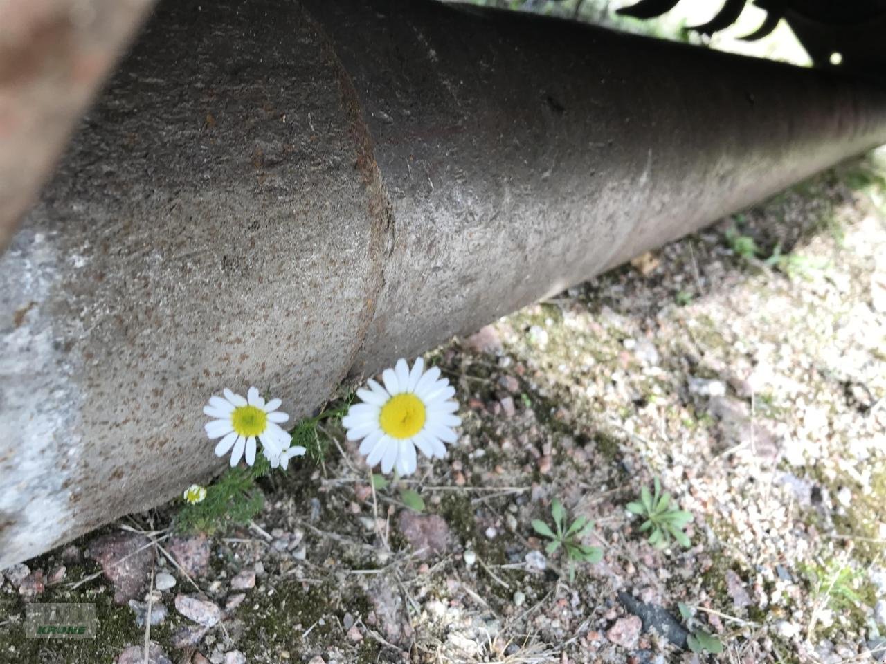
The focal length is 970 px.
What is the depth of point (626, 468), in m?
0.49
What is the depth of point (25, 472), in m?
0.27
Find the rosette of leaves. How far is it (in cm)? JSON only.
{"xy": [569, 537], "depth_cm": 44.3}
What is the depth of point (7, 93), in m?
0.18
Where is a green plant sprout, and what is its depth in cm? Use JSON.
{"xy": [242, 481], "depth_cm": 36.2}
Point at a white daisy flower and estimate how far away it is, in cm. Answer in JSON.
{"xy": [404, 417], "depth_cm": 32.8}
